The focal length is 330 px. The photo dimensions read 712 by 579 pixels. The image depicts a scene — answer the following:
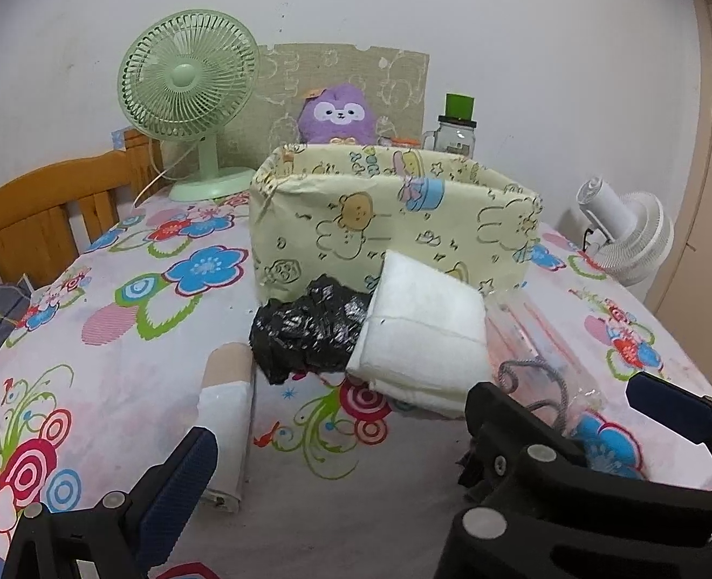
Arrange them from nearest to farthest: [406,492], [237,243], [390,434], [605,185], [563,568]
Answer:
[563,568] < [406,492] < [390,434] < [237,243] < [605,185]

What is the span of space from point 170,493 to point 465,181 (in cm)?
33.7

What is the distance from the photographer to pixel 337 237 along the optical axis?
201 mm

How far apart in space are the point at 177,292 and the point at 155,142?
1.657 feet

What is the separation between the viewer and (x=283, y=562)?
96 millimetres

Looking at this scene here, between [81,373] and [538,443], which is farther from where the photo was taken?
[81,373]

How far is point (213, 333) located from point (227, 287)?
59mm

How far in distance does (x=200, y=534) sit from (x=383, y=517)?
0.080 meters

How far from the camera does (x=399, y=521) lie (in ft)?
0.376

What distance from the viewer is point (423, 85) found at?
605 millimetres

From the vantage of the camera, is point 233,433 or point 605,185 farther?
point 605,185

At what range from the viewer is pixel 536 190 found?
758mm

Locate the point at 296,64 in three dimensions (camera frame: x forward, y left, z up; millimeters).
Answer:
(552, 114, 461)

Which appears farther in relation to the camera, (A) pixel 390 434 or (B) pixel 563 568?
(A) pixel 390 434

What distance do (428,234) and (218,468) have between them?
177 millimetres

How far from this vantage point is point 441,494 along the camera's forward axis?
0.413ft

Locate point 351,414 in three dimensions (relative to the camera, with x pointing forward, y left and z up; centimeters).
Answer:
(16.4, 0.2, -6.5)

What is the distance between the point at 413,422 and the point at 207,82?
0.485m

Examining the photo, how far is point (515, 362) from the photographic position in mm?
167

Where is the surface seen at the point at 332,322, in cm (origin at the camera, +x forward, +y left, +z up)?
(18.0, 1.3, -1.8)

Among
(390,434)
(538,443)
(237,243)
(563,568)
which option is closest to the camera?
(563,568)

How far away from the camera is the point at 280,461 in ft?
0.452

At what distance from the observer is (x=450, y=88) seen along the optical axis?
61.2cm
